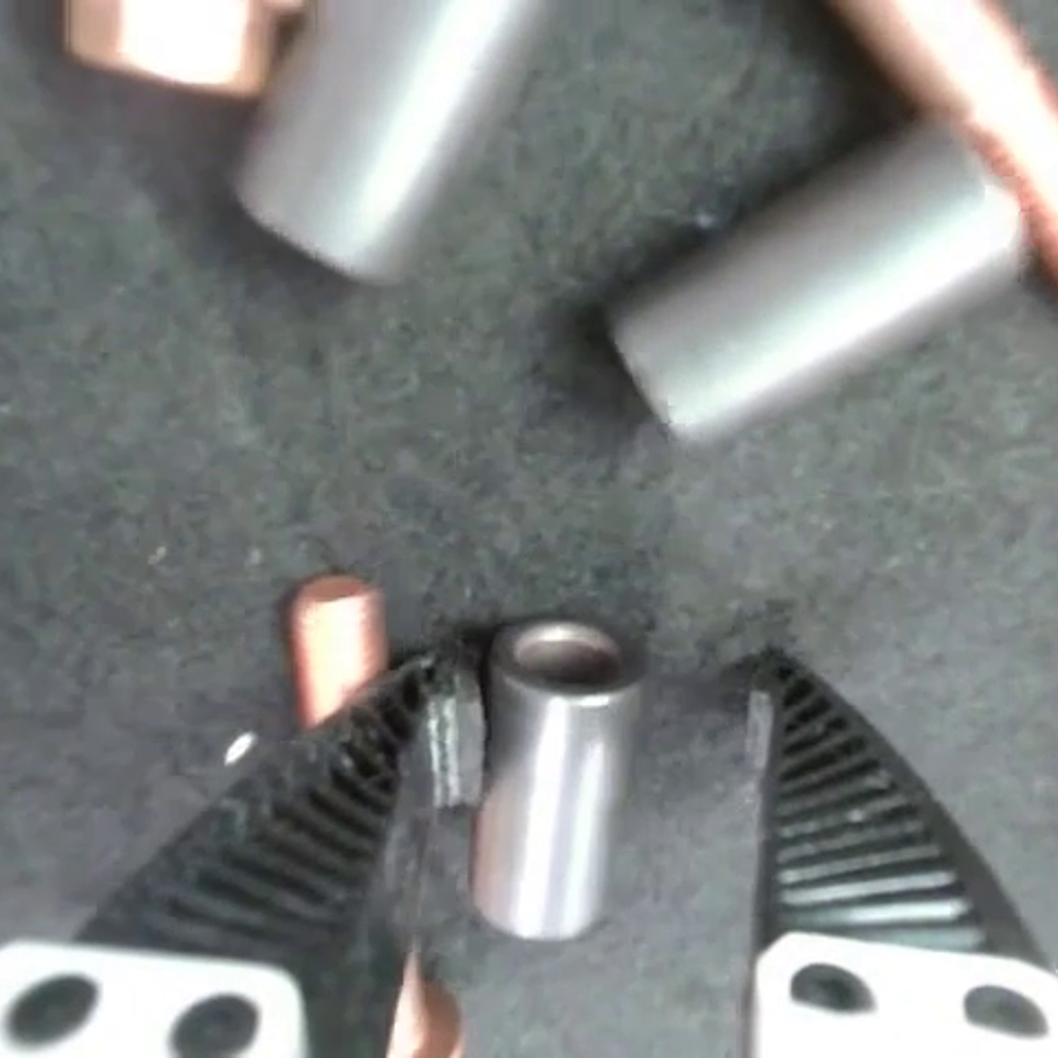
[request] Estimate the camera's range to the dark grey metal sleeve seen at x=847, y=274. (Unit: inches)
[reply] ~4.1 in
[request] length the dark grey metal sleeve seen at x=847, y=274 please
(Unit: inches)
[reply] ~1.6 in
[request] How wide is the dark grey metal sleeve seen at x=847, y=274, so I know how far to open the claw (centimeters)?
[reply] ~1.9 cm
